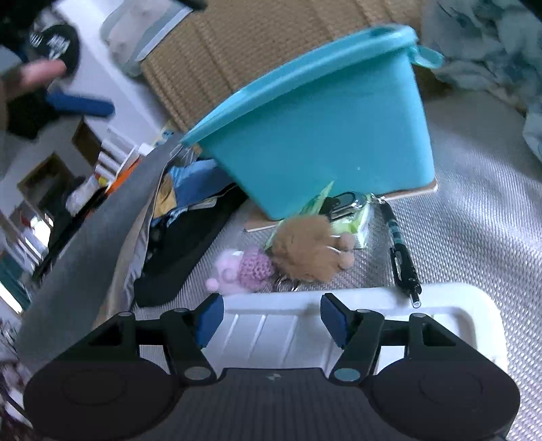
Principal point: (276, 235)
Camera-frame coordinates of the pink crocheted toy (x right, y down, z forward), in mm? (-27, 28, 223)
